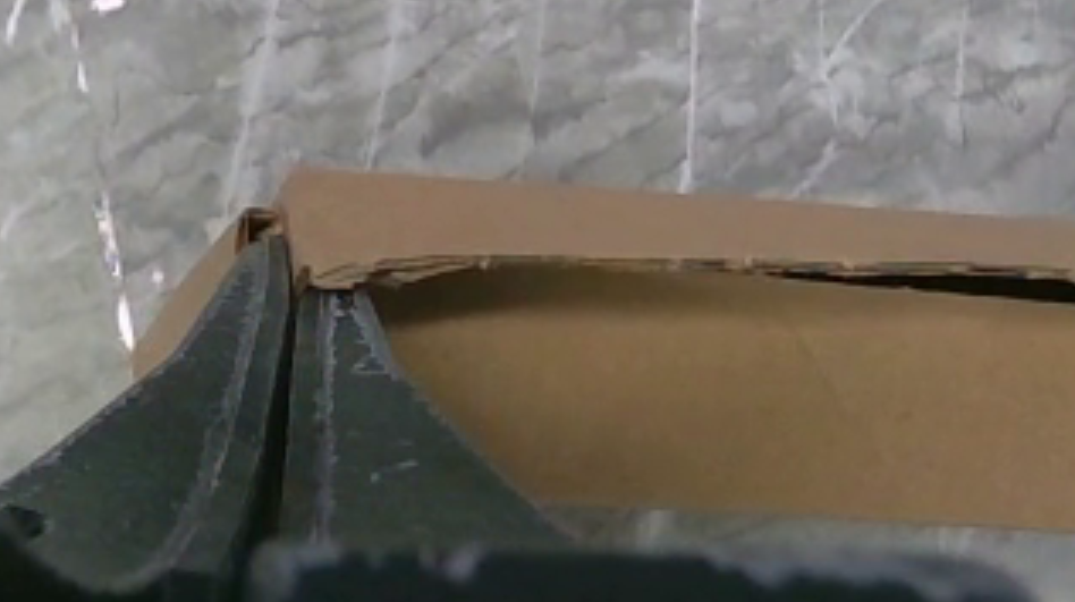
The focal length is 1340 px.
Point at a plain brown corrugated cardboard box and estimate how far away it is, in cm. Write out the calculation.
Location: (641, 348)
Opposite edges: (791, 512), (813, 206)
Span in the image = sqrt((813 - 791)^2 + (512 - 206)^2) = 307 px
Physical span: about 4.1 cm
Depth = focal length * physical span / span in the image = 1340 * 4.1 / 307 = 17.9 cm
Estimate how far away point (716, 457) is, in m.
0.172
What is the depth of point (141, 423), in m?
0.095
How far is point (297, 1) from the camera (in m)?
0.302
